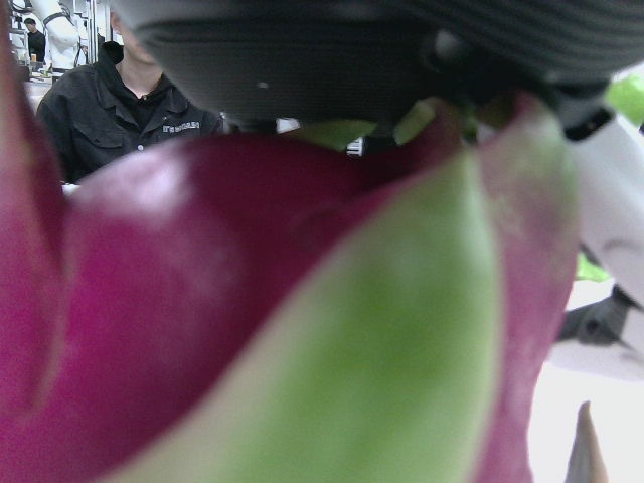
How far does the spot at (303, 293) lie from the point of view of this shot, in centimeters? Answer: 7.9 cm
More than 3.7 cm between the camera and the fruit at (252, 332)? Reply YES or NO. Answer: YES
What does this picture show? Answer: It shows a very close view of a magenta and green fruit that looks like a dragon fruit, with a black gripper part above it and a person in dark clothing behind.
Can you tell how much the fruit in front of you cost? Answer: No, I can't tell its price from the photo.
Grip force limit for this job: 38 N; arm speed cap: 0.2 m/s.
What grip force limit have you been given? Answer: 38 N.
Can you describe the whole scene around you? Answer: A magenta fruit with green-tipped scales fills most of my view, with a black gripper part across the top. Behind it on the left is a person in a dark jacket, with another person farther back in a bright indoor space. The right side shows a white surface and some white and black equipment.
